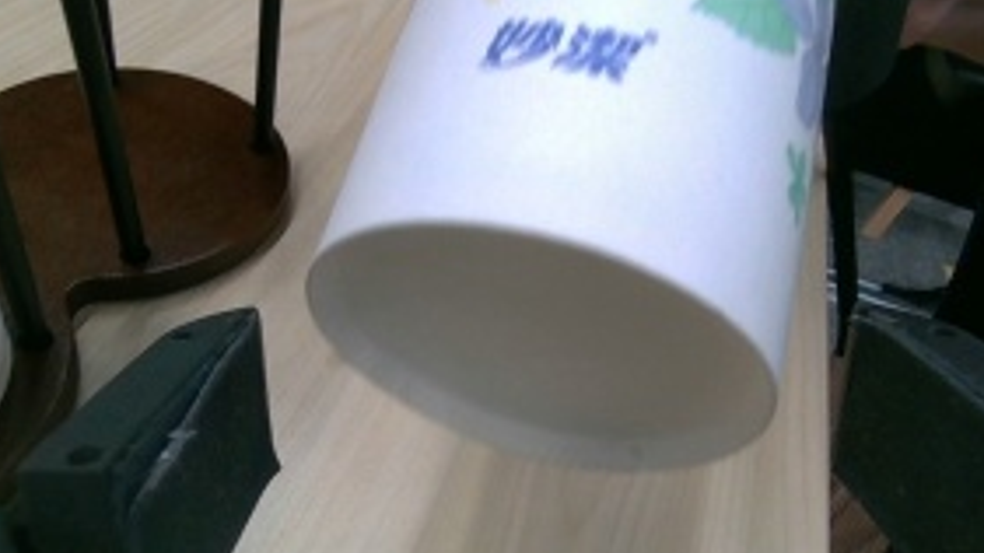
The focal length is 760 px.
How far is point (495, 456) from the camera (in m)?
0.212
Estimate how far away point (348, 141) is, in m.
0.295
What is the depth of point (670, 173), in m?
0.074
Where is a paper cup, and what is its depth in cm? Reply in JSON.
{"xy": [555, 271], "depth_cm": 7.6}
